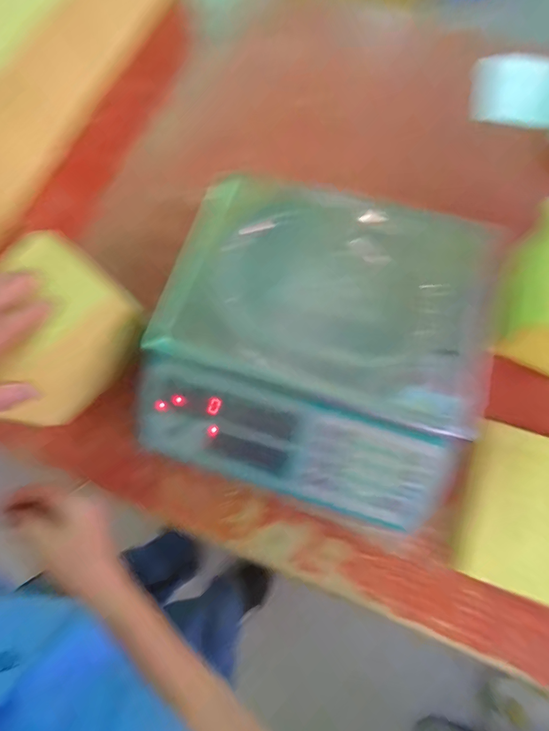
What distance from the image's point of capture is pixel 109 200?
1.799 feet

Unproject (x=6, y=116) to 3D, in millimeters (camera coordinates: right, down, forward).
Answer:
(-353, -328, 502)

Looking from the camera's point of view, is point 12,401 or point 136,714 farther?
point 12,401

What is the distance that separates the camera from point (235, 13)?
0.739 meters

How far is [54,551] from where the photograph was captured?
0.333m

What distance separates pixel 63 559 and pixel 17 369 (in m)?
0.173

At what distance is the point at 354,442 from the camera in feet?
1.186

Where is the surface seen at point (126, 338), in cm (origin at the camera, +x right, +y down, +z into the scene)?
(-15.1, -2.8, 39.1)

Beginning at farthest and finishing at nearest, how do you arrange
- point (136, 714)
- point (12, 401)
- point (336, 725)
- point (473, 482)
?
point (336, 725) → point (473, 482) → point (12, 401) → point (136, 714)

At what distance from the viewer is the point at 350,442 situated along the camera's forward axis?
14.24 inches

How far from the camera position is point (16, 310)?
35.0 centimetres

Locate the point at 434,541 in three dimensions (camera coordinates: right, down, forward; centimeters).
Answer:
(16.5, 18.0, 39.2)

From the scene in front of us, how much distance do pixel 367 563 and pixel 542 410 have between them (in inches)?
11.87

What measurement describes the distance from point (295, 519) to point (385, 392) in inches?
6.66

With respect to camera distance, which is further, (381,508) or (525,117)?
(525,117)

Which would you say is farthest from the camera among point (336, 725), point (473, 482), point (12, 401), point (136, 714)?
point (336, 725)

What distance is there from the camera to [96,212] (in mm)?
541

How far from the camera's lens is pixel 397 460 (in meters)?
0.357

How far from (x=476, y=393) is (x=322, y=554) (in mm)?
219

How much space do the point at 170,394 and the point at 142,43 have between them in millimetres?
656

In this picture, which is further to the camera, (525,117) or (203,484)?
(525,117)

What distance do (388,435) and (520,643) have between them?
0.761 feet

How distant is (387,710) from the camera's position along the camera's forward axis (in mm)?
1134
